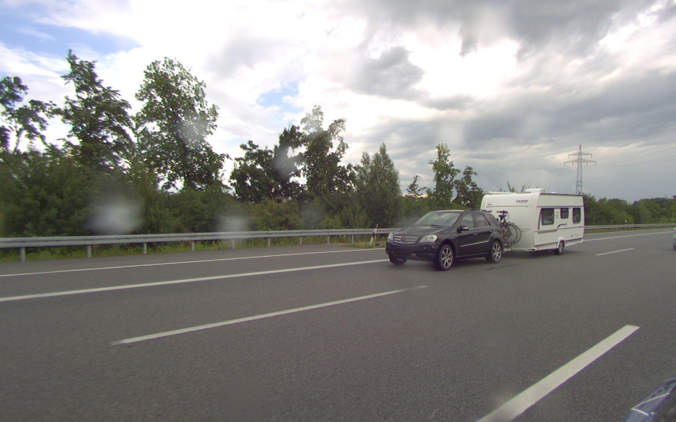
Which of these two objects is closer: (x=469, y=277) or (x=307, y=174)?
(x=469, y=277)

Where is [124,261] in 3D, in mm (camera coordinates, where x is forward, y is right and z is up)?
(12744, -7061, -1598)

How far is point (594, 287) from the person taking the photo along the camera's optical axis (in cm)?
835

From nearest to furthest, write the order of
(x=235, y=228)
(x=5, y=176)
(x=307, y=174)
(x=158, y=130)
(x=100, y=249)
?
(x=5, y=176) < (x=100, y=249) < (x=235, y=228) < (x=158, y=130) < (x=307, y=174)

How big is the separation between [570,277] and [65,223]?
18270 millimetres

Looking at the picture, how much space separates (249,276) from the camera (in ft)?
31.3

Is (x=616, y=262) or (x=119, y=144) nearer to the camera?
(x=616, y=262)

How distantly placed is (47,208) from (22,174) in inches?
59.5

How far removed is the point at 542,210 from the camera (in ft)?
49.0

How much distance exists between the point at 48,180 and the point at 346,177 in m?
25.2

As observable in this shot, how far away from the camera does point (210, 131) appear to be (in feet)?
98.9

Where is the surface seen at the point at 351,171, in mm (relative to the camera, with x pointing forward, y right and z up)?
(38679, 1297, 3770)

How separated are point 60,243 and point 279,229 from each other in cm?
1116

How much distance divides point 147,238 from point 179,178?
17964 mm

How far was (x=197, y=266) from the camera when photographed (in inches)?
443

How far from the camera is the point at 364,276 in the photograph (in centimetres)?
954

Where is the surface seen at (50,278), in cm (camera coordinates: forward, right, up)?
(894, -669, -151)

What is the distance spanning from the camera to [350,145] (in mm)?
37542

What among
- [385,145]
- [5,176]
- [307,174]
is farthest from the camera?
[307,174]

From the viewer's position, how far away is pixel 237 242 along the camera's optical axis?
2131 cm

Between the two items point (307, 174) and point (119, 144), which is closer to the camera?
point (119, 144)

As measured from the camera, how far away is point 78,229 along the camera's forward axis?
16.3m

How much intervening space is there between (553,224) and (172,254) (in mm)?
14928
